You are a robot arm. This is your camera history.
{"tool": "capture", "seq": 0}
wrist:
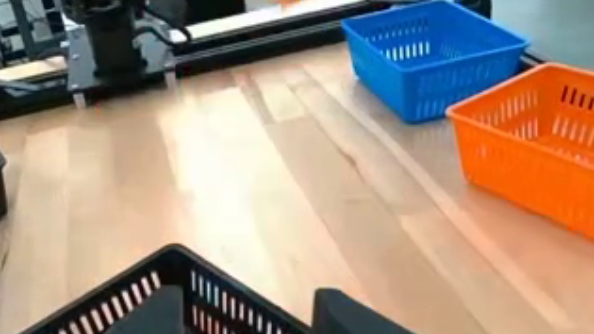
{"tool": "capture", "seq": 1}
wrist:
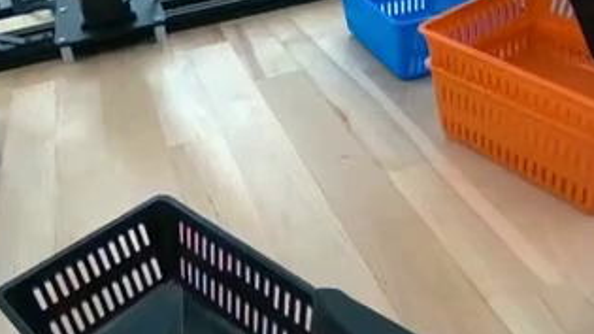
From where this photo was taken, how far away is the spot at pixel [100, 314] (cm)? Close to 33.3 cm.
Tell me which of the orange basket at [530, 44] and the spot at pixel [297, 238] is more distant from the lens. The orange basket at [530, 44] is the farther one.
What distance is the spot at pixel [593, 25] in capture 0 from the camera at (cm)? Approximately 320.0 cm.
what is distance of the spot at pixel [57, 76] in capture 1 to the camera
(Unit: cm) Its depth is about 65.1 cm.
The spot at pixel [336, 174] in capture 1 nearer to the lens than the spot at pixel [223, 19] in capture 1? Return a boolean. true
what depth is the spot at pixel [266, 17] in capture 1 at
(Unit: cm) Around 72.8 cm.
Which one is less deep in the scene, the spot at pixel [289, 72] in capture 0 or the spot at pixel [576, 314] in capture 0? It looks like the spot at pixel [576, 314] in capture 0 is nearer.
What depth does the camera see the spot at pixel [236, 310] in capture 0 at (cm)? The depth is 32.8 cm.
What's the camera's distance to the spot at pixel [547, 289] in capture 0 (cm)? 38.0 cm, roughly.
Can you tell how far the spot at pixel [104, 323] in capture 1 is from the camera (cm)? I'd say 33.6 cm.
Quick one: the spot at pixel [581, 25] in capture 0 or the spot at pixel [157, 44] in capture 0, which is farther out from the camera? That's the spot at pixel [581, 25] in capture 0.
